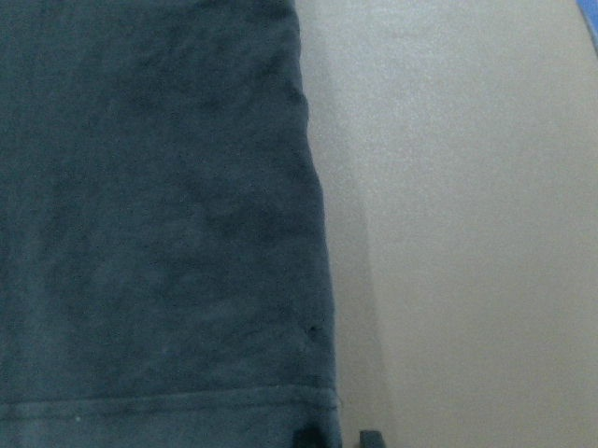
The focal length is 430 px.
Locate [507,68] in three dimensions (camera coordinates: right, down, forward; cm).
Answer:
(9.3, -6.9, 19.4)

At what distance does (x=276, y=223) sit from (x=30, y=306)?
0.10 m

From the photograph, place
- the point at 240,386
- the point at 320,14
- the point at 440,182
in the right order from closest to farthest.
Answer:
the point at 240,386
the point at 440,182
the point at 320,14

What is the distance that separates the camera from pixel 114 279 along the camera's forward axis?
6.77 inches

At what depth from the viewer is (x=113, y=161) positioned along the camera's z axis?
189 mm

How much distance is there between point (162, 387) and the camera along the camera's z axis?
15.8cm

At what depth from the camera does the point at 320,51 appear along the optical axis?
0.20 meters

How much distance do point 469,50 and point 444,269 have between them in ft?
0.34

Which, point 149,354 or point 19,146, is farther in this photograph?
point 19,146

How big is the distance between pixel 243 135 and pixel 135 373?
103mm

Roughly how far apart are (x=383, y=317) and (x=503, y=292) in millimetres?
47

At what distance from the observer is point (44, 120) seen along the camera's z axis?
0.650 feet

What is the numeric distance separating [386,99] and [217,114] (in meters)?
0.07

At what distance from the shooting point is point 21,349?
16.7 cm

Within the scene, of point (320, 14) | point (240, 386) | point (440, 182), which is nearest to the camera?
point (240, 386)

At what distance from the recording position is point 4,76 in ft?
0.68

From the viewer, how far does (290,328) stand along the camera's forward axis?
15.7cm

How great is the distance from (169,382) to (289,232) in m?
0.07

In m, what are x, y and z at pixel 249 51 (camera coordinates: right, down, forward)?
(-0.024, -0.079, 0.198)

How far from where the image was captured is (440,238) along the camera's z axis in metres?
0.17

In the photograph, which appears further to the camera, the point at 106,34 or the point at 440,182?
the point at 106,34

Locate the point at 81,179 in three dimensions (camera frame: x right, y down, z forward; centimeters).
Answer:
(-9.5, -1.9, 18.8)

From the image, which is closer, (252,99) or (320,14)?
(252,99)
